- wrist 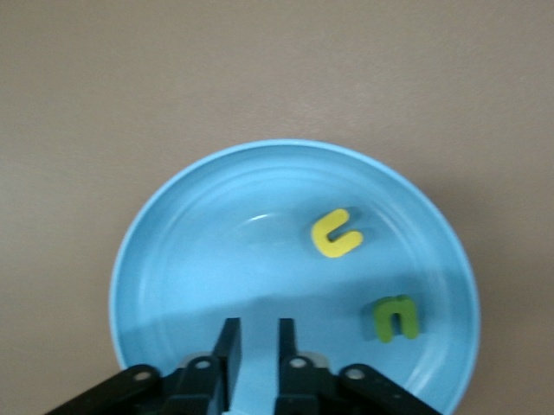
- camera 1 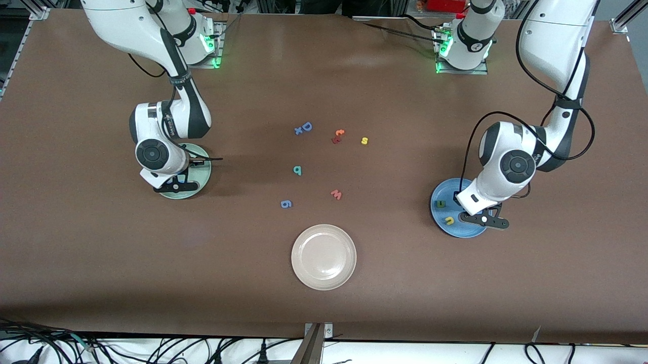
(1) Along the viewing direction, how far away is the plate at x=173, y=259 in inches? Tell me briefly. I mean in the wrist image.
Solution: Depth: 7.8 inches.
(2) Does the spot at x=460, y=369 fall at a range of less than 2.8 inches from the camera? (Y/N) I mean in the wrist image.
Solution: N
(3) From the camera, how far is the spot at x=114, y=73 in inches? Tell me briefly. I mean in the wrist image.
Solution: Its depth is about 7.8 inches.
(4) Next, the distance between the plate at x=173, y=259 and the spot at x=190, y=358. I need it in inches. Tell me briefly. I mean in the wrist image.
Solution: 2.4 inches
